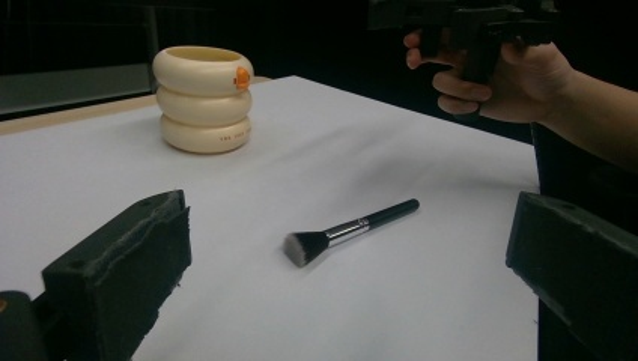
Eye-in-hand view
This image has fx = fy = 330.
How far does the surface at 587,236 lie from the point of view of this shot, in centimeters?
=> Somewhere near 6.4cm.
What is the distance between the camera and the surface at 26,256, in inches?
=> It's about 8.5in away.
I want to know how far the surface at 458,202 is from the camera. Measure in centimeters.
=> About 35.8cm from the camera.
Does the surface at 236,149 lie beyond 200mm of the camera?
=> yep
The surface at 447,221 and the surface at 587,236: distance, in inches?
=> Close to 10.7in.
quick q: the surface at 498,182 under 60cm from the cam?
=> yep
